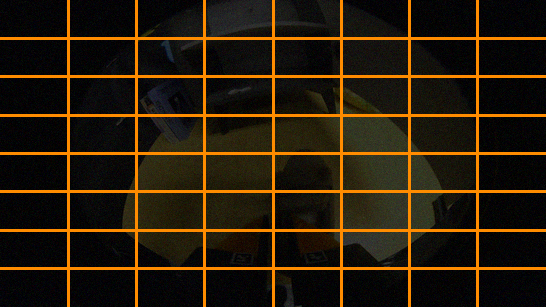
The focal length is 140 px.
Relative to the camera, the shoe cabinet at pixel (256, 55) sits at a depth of 396 mm.
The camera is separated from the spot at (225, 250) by 72 mm.
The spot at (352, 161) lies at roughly 256 mm from the camera.
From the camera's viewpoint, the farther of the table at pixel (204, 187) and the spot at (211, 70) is the spot at (211, 70).
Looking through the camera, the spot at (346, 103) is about 405 mm away.
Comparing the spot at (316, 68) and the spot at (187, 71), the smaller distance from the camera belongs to the spot at (187, 71).
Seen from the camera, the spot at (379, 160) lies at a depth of 245 mm.
